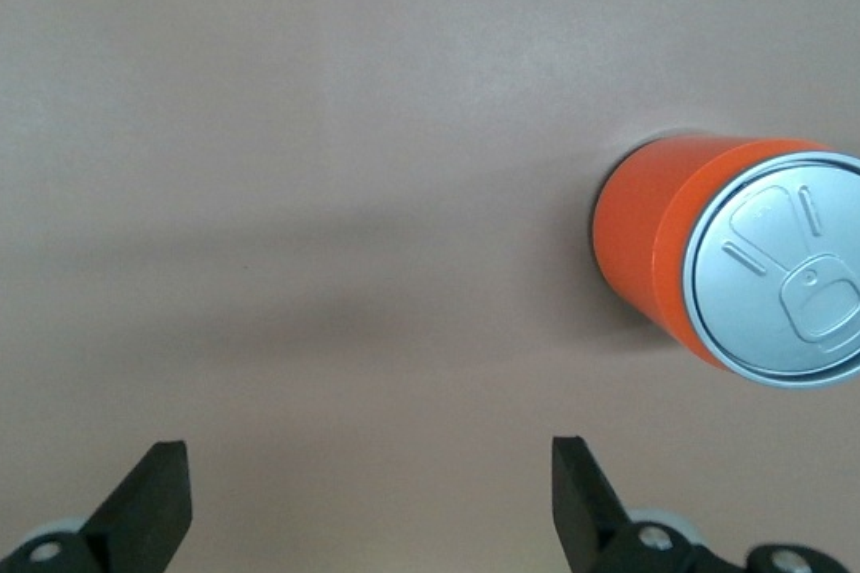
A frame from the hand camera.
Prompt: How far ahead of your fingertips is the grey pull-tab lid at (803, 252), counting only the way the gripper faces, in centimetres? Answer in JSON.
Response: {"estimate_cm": 24.9}

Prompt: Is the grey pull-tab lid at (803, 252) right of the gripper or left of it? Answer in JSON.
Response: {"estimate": "right"}

